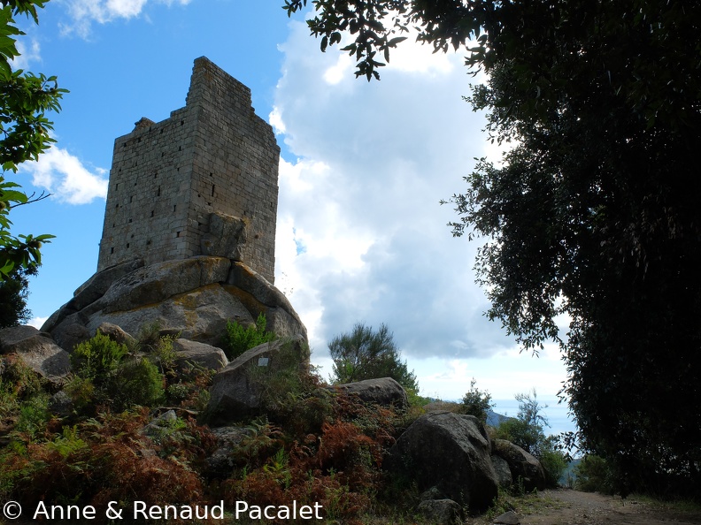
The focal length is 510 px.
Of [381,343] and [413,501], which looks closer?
[413,501]

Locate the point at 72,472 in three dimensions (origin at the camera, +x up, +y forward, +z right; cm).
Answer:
(-287, 700, -379)

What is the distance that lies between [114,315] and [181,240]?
321 centimetres

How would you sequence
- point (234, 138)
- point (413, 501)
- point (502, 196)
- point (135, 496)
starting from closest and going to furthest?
point (135, 496), point (413, 501), point (502, 196), point (234, 138)

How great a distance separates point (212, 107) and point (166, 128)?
6.24 ft

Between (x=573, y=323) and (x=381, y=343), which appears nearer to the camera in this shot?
(x=573, y=323)

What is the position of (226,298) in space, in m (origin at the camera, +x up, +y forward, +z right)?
(-1.22, 17.47, -4.23)

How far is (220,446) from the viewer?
28.3 ft

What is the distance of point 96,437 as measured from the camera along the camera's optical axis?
26.6 feet

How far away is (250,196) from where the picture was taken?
20.3 metres

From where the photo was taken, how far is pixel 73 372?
12.1m

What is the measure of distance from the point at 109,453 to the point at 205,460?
5.10ft

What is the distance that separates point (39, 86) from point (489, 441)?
10208 millimetres

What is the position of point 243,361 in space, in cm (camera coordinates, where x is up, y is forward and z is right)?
(-203, 1058, -220)

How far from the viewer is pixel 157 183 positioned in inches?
741

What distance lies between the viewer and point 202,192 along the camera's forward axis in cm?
1825

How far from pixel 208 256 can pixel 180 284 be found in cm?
148

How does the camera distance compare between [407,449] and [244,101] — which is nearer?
[407,449]

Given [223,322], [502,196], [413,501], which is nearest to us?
[413,501]

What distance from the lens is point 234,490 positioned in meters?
7.49

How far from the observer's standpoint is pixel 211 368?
514 inches

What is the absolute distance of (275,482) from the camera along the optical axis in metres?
7.47

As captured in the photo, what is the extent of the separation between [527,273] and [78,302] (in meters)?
15.3
